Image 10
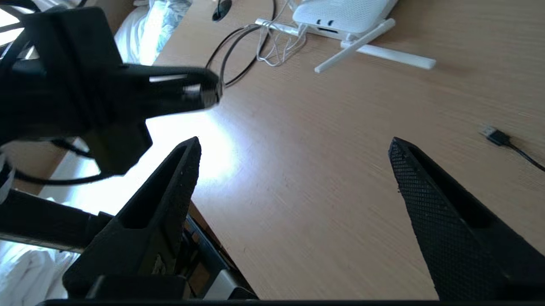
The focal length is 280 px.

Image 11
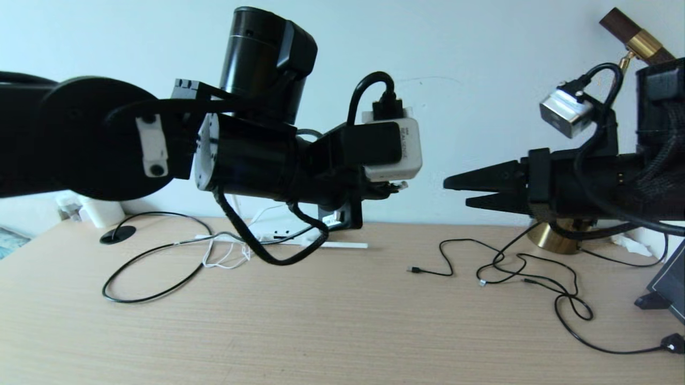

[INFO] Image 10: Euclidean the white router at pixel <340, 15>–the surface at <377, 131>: 23.3 centimeters.
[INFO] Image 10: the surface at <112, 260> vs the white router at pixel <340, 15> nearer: The surface at <112, 260>.
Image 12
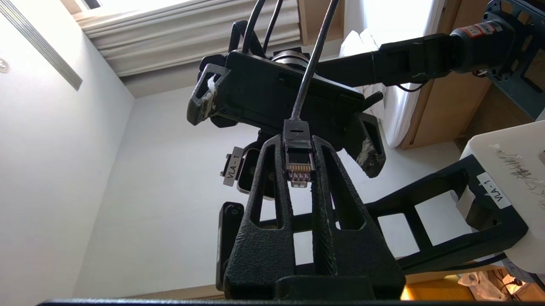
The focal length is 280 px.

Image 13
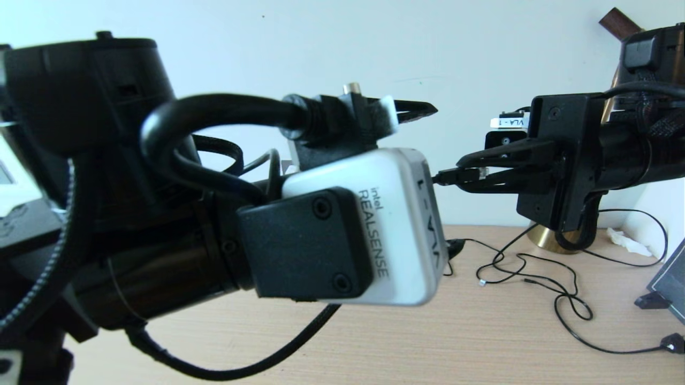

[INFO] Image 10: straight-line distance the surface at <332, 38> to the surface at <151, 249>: 53.6 centimeters.
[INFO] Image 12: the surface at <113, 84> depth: 258.3 centimeters.
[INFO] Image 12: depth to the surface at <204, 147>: 225.8 centimeters.
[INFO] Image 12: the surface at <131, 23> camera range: 235.6 centimeters.
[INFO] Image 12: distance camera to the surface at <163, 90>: 285.1 centimeters.
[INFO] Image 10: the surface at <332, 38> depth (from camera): 52.6 centimeters.
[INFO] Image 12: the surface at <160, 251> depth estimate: 179.2 centimeters.
